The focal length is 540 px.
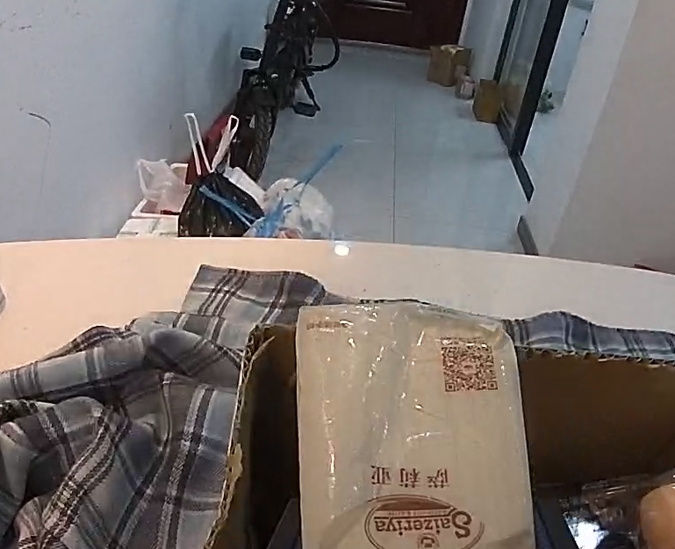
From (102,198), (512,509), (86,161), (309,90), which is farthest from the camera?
(309,90)

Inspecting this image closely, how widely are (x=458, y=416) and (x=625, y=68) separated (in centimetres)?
138.4

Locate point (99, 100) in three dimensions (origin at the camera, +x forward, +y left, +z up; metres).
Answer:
(1.210, 0.598, 0.449)

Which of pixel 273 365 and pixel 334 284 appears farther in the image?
pixel 334 284

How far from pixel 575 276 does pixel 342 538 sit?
0.366 metres

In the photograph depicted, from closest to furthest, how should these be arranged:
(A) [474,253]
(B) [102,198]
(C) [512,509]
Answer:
(C) [512,509]
(A) [474,253]
(B) [102,198]

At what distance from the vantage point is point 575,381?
0.192 meters

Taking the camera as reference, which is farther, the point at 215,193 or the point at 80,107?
the point at 215,193

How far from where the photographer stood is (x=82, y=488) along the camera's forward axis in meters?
0.195

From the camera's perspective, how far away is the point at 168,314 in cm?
33.3

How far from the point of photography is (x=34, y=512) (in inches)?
7.84

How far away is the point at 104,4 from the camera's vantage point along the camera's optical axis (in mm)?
1114

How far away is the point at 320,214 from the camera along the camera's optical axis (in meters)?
1.510

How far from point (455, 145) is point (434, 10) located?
1.708 m

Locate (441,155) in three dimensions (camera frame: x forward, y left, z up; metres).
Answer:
(2.310, -0.438, 0.529)

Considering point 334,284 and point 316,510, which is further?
point 334,284

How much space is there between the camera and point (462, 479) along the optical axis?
0.331 ft

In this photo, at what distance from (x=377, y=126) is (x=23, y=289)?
230.1 cm

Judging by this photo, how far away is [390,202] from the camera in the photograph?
1.946 m

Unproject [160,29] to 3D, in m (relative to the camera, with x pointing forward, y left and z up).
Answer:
(1.474, 0.557, 0.760)

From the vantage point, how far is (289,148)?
2.237m

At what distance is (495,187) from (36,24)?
5.830 ft

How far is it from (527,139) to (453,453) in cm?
249.7
